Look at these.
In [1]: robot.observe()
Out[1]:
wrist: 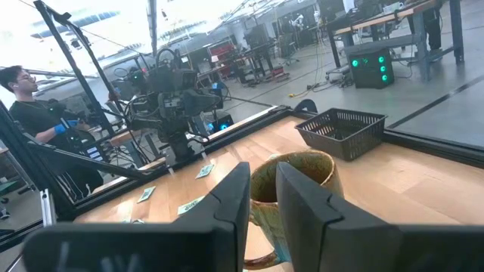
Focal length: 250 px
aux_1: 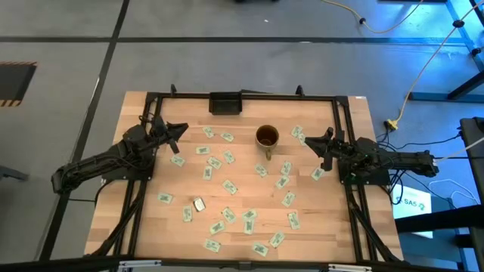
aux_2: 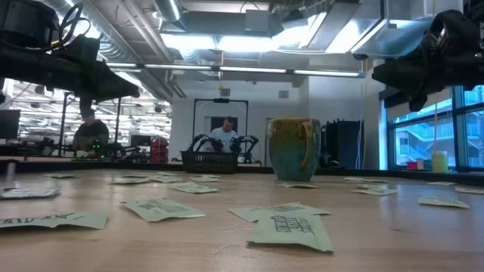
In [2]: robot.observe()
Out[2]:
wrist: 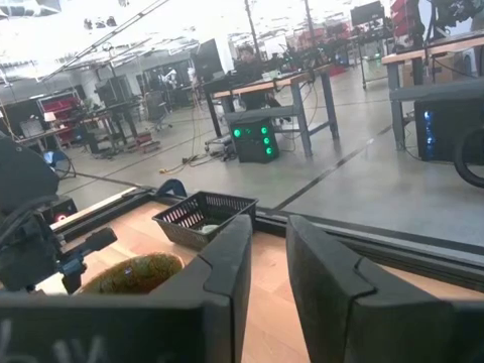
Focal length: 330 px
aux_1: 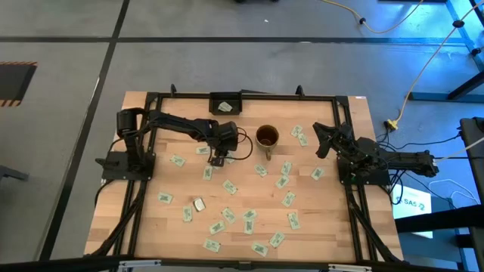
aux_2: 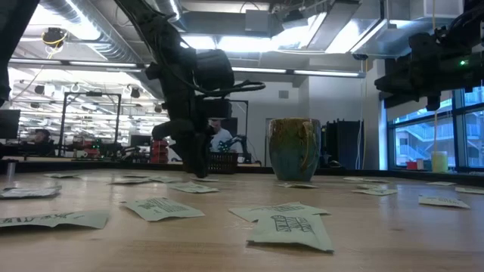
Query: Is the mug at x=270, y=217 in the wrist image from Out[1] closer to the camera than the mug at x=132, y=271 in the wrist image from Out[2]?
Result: Yes
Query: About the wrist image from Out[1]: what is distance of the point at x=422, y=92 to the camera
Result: 9 feet
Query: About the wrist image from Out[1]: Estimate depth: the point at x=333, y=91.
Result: 13 feet
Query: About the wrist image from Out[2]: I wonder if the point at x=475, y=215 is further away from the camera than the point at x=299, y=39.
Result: No
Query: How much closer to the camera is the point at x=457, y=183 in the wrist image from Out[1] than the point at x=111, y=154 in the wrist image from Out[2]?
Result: 15 feet
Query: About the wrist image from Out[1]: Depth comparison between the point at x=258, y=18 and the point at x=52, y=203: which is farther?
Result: The point at x=258, y=18
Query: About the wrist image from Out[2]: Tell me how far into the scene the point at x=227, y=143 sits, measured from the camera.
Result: 15 feet
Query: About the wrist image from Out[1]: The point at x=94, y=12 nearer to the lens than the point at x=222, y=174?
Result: No
